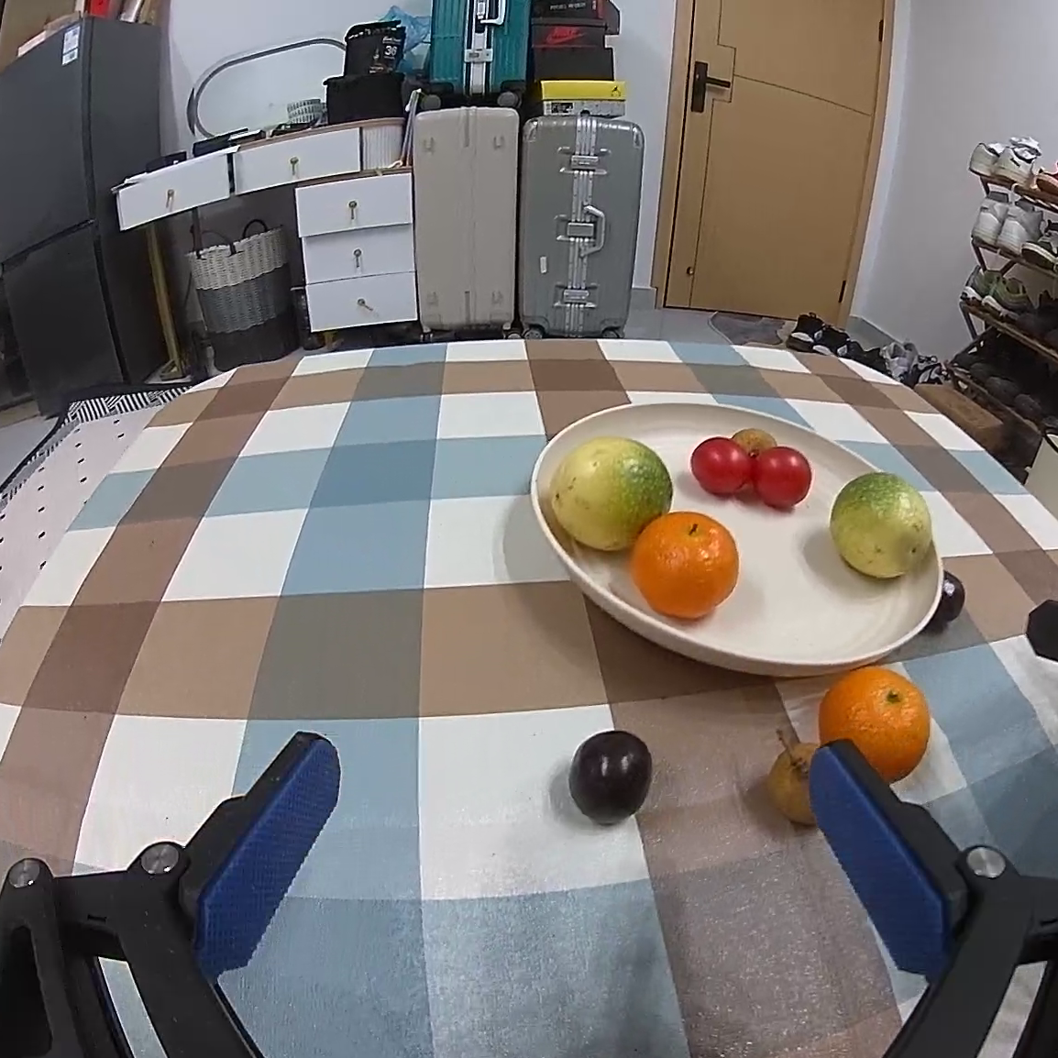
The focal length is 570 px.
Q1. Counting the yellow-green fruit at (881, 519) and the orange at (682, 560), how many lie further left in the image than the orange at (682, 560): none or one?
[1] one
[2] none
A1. 2

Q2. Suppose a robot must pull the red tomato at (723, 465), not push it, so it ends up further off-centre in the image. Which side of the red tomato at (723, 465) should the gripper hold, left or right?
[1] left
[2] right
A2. 2

